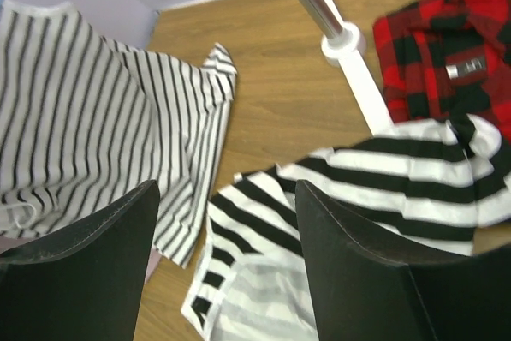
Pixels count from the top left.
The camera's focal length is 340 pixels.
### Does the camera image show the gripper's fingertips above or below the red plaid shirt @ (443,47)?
below

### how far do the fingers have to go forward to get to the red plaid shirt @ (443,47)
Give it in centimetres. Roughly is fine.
25 cm

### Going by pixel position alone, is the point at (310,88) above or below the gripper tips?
above

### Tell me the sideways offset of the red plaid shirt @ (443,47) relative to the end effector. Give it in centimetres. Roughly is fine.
25 cm right

